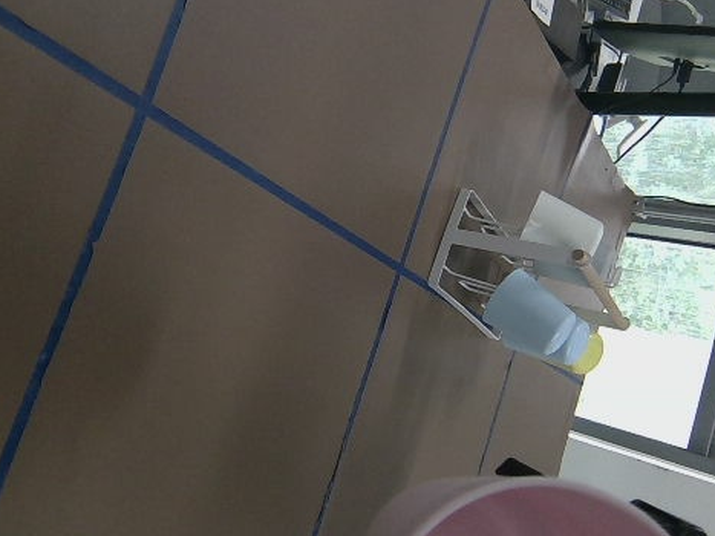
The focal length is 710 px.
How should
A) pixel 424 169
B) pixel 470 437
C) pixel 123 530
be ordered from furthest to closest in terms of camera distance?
pixel 470 437 → pixel 424 169 → pixel 123 530

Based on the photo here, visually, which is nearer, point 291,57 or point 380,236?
point 291,57

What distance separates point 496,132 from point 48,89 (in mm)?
643

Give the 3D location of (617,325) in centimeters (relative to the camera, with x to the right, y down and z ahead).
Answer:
(34.5, 7.6, 96.6)

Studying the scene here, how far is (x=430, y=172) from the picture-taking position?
2.725 ft

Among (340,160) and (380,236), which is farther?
(380,236)

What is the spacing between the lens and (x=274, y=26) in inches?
23.03

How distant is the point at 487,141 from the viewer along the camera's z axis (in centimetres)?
93.2

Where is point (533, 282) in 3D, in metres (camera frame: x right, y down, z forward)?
(0.202, 0.017, 0.833)

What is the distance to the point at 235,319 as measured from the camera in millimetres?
608

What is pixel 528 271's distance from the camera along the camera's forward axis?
104.7cm

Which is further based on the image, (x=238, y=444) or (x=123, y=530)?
(x=238, y=444)

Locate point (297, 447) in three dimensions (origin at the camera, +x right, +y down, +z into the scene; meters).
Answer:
(-0.060, 0.181, 0.714)

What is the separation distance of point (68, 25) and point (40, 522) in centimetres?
33.6

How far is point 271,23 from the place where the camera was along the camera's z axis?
58.1 cm

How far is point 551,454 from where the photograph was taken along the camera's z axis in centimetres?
138.3

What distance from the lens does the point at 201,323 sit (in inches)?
22.67

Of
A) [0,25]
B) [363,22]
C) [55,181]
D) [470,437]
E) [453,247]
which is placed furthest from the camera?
[470,437]

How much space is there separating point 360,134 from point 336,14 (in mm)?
117

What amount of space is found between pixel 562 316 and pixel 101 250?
0.524 metres

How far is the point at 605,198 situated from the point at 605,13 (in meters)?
0.374

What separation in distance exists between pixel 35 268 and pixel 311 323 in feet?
0.988

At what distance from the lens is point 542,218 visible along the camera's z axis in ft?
2.744
